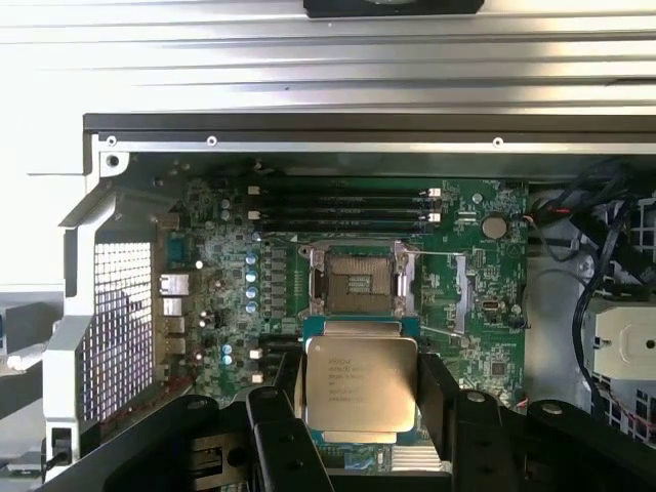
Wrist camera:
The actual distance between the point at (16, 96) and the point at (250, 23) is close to twenty-three centimetres.
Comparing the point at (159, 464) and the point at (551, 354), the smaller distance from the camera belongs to the point at (159, 464).
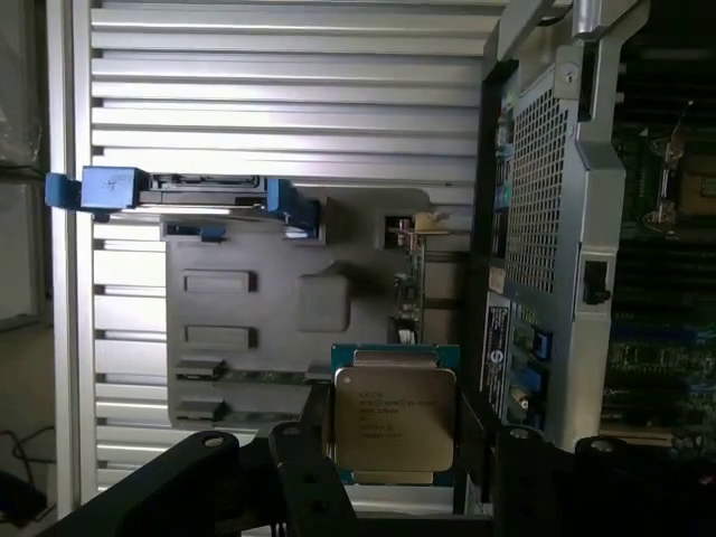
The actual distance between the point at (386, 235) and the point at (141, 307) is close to twenty-two centimetres.
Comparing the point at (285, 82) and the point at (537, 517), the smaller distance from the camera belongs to the point at (537, 517).
